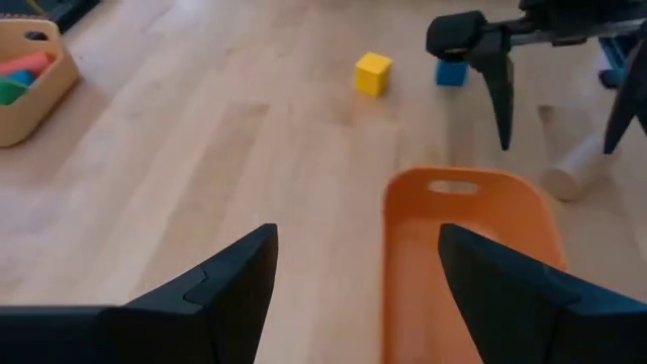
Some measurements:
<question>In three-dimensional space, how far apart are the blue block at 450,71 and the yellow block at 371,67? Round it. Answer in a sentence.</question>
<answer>The straight-line distance between the blue block at 450,71 and the yellow block at 371,67 is 3 inches.</answer>
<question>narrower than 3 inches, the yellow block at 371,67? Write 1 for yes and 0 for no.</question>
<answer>1</answer>
